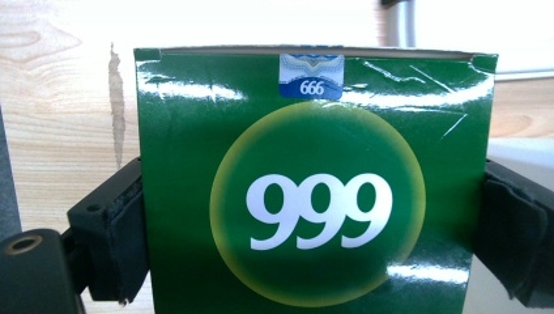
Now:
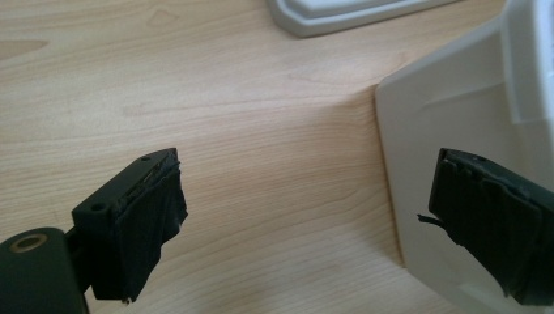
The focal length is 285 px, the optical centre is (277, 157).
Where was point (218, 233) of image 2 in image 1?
hidden
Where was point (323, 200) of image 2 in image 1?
hidden
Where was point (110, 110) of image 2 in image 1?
hidden
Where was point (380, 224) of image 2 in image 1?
hidden
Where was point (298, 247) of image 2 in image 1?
hidden
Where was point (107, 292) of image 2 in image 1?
on the gripper
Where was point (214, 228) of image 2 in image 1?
hidden
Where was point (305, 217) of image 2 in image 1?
hidden
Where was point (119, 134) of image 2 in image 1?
hidden
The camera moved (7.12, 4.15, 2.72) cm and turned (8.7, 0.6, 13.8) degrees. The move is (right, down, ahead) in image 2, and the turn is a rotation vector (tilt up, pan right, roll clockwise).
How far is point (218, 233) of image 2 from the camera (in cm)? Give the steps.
Same point in image 1: hidden, so can't triangulate
Depth ~ 20.0 cm
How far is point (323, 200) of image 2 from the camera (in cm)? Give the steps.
Same point in image 1: hidden, so can't triangulate
Depth ~ 21.3 cm
